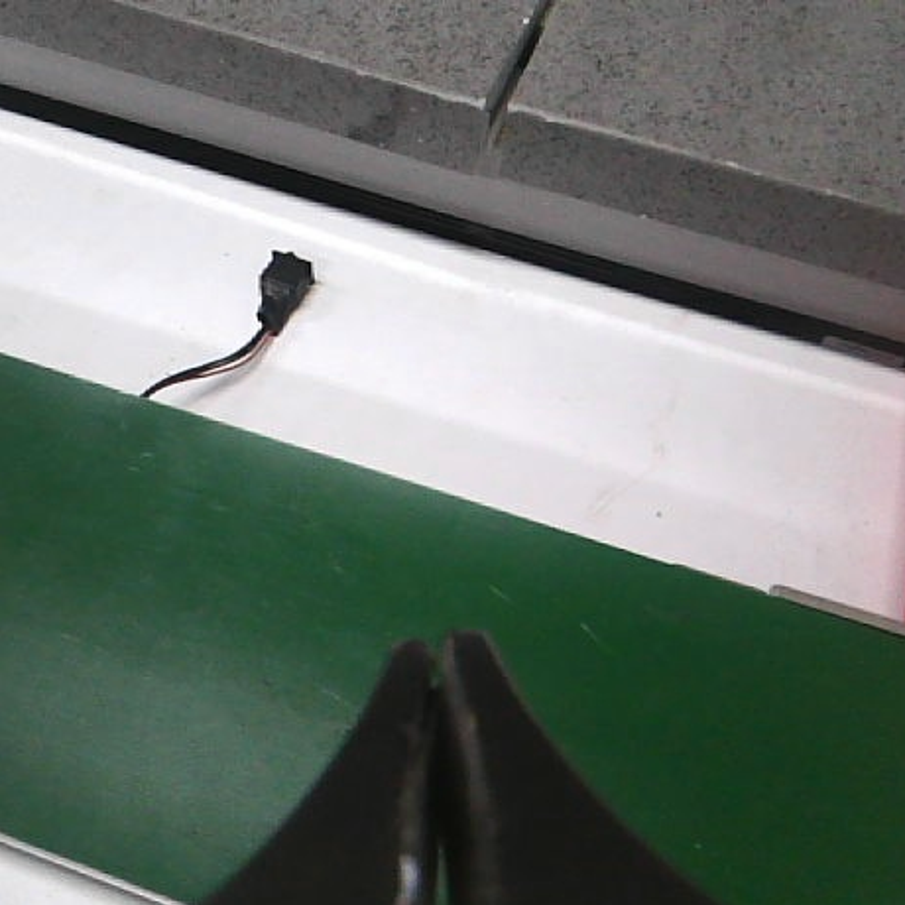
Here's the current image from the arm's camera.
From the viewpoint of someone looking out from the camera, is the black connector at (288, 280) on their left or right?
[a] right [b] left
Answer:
b
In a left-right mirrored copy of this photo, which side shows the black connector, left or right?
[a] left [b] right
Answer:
b
